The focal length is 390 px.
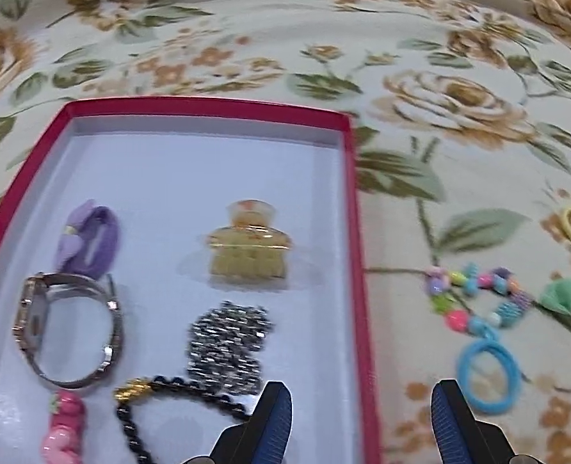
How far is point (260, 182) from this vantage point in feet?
0.861

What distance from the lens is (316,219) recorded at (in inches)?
9.71

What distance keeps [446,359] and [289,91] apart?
250 millimetres

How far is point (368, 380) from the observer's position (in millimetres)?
163

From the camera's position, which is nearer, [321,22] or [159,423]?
[159,423]

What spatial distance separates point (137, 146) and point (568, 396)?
1.071 ft

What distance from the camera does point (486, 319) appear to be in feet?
0.662

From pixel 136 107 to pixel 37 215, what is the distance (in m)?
0.105

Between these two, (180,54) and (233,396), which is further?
(180,54)

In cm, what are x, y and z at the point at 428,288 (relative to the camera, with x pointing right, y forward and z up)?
(8.2, 21.8, -3.2)

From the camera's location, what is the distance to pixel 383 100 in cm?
33.1

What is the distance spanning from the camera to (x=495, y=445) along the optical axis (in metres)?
0.074

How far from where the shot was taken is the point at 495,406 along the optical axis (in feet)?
0.542

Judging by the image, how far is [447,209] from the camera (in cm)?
25.8

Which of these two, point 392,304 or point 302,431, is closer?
point 302,431

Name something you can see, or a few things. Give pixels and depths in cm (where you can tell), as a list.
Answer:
- watch [66,329]: 18.9 cm
- red tray [361,364]: 17.3 cm
- blue ring [488,368]
- floral bedspread [418,13]: 45.4 cm

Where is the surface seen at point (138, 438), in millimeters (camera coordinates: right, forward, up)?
(-72, 157, -90)

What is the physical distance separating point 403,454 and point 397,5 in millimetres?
514
